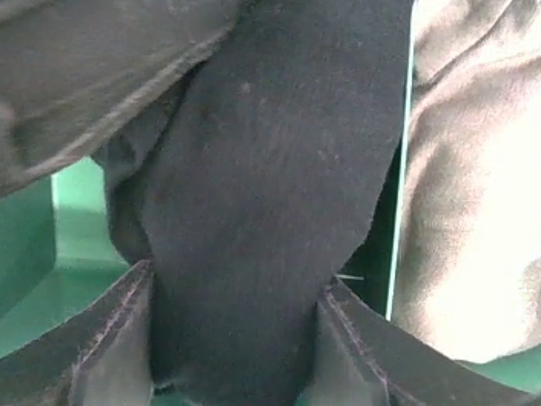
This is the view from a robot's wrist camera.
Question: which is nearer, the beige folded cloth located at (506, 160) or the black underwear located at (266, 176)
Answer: black underwear

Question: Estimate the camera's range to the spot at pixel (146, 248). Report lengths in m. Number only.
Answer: 0.134

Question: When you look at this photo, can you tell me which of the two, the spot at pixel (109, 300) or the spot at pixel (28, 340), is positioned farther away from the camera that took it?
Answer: spot at pixel (28, 340)

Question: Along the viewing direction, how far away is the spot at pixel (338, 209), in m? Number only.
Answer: 0.122

